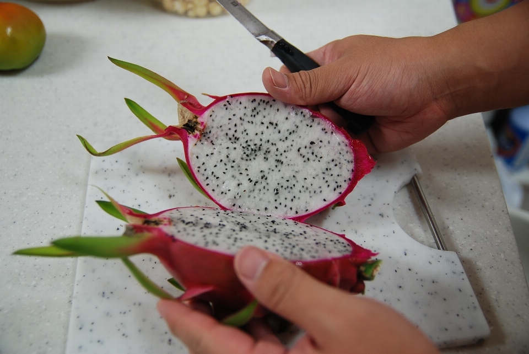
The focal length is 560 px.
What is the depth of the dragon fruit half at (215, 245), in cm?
29.8
